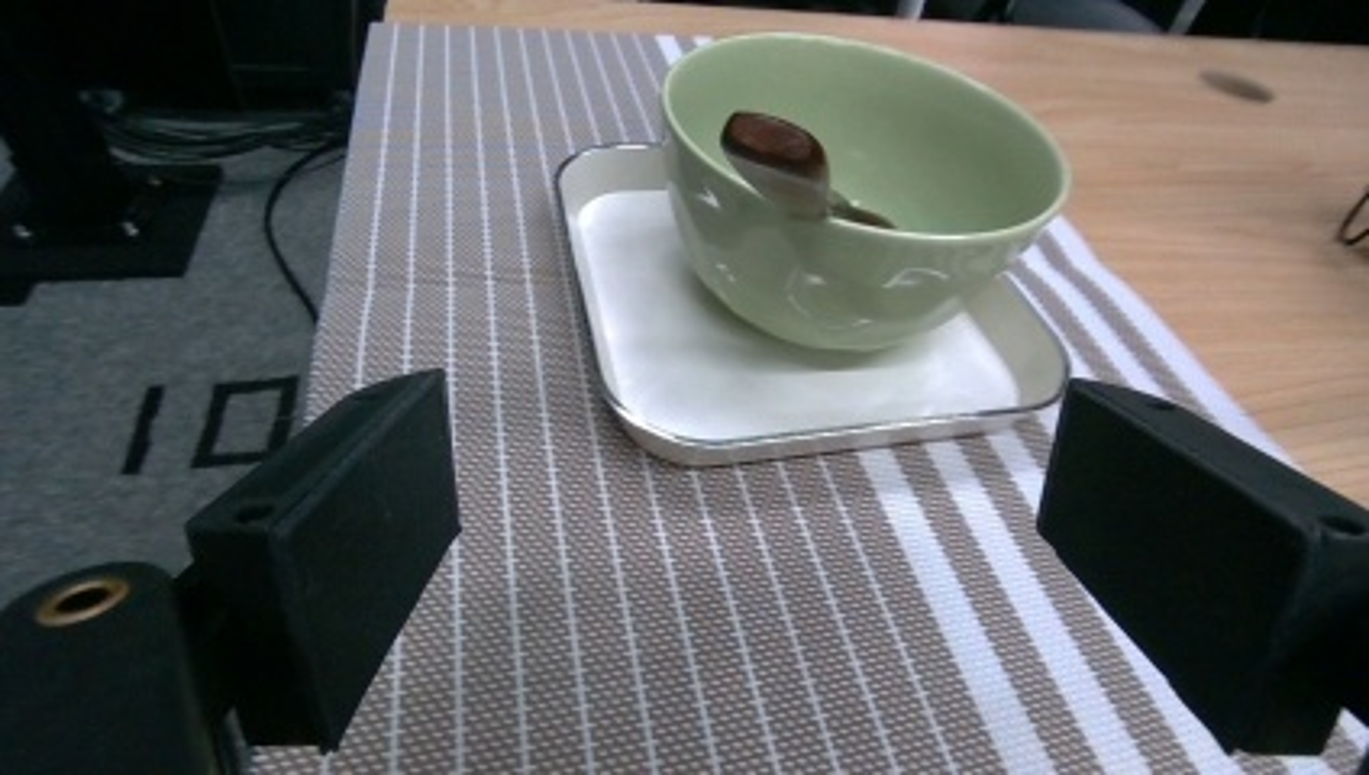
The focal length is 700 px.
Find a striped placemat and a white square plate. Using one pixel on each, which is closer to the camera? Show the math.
Striped placemat: pixel (534, 595), depth ≈ 16.7 cm
White square plate: pixel (711, 353), depth ≈ 22.7 cm
Depths: 16.7 < 22.7
Closer: striped placemat
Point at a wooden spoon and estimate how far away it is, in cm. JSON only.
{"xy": [776, 153], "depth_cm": 16.8}
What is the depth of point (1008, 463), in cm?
21.5
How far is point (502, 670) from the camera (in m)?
0.15
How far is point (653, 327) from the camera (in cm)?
23.2
